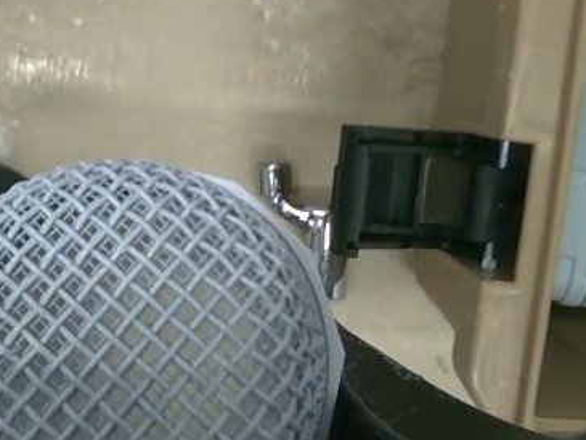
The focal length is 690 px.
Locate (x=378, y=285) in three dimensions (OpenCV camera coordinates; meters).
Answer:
(0.050, 0.039, 0.439)

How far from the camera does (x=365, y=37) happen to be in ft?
1.33

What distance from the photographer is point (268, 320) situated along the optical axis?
8.2 cm

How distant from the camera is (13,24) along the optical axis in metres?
0.38

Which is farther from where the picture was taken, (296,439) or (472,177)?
(472,177)

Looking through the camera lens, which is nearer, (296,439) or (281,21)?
(296,439)

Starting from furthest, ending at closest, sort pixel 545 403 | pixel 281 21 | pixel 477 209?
pixel 281 21
pixel 545 403
pixel 477 209

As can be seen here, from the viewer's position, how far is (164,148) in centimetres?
40.4

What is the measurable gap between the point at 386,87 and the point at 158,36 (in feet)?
0.45

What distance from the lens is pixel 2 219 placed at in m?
0.08

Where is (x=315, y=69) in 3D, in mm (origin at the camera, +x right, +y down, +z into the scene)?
(12, -89, 406)

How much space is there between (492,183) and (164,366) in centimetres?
20.8

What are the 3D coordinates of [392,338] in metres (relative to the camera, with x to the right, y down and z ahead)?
(0.059, 0.072, 0.447)

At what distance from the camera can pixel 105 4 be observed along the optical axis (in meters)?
0.38

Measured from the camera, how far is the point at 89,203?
82mm

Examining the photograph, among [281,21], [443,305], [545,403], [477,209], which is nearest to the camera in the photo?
[477,209]

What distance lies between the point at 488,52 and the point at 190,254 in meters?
0.22

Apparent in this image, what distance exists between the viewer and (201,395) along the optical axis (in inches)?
3.05

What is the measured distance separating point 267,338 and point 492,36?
0.762ft

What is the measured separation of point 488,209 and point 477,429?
0.660 ft

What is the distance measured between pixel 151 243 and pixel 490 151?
206mm

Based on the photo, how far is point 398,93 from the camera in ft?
1.36
